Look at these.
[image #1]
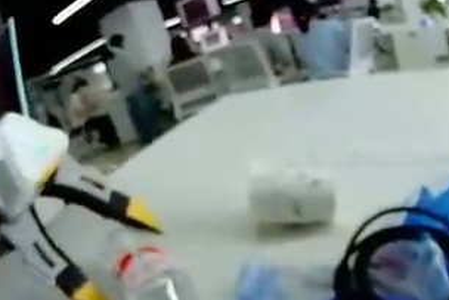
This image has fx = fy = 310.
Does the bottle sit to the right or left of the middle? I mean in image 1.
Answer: left
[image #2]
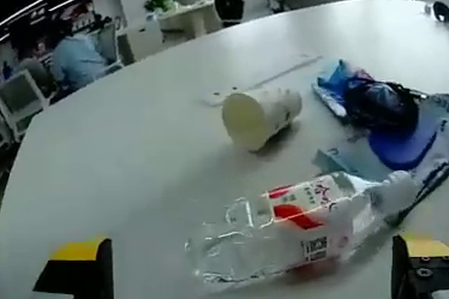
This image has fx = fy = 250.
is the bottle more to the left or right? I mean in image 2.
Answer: right
